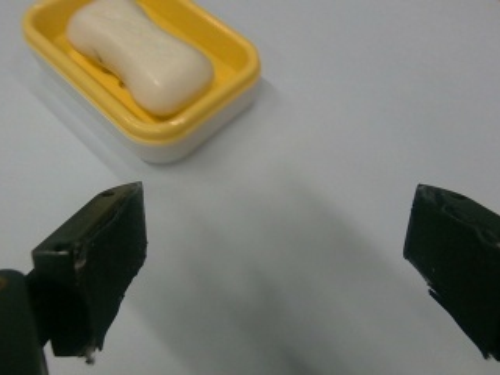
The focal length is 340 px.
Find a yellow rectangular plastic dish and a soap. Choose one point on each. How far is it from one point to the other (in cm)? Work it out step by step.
Yellow rectangular plastic dish: pixel (164, 136), depth ≈ 17.1 cm
Soap: pixel (163, 69), depth ≈ 18.1 cm
Offset across the image ≈ 3.8 cm
Depth offset = 18.1 - 17.1 = 1.0 cm
Straight-line distance = sqrt(offset across the image^2 + depth offset^2) = sqrt(3.8^2 + 1.0^2) = 3.9 cm
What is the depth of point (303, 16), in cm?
27.9
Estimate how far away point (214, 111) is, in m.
0.184
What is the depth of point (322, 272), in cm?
18.2
